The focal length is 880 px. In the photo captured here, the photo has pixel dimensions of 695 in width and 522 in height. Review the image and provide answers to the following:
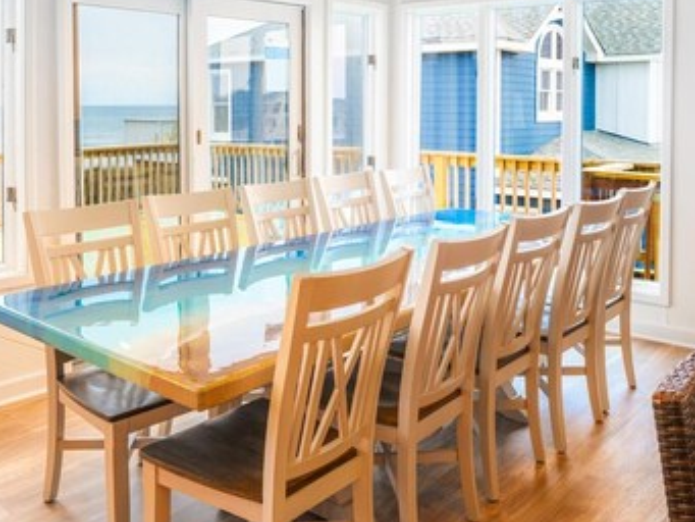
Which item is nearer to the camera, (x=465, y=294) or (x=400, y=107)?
(x=465, y=294)

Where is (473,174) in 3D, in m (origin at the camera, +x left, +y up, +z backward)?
(-0.90, 0.62, -6.34)

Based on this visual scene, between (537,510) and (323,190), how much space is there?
196 cm

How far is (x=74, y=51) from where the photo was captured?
14.4 ft

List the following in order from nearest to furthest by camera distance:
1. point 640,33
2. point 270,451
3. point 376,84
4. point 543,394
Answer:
point 270,451, point 543,394, point 640,33, point 376,84

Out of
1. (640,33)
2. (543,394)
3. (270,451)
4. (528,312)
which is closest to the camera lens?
(270,451)

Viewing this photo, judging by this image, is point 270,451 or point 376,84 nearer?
point 270,451

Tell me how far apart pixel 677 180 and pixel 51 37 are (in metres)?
3.54

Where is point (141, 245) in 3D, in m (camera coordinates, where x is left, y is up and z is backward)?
(0.79, 0.06, -3.34)

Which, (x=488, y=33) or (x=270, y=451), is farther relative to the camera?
(x=488, y=33)

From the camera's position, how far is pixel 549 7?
5.74 metres

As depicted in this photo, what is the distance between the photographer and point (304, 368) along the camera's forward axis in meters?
2.08

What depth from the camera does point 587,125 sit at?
5725mm

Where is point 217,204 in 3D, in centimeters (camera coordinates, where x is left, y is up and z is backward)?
(56, 24, -374)

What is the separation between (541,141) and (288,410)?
432cm

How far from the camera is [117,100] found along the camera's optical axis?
4648mm

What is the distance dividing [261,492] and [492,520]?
3.68 ft

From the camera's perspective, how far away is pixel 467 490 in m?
2.94

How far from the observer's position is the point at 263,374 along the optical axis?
2136 mm

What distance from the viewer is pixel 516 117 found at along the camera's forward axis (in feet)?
19.9

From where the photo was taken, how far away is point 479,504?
305 cm

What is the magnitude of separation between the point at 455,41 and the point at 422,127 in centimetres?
67

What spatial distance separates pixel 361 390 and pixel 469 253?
53 centimetres
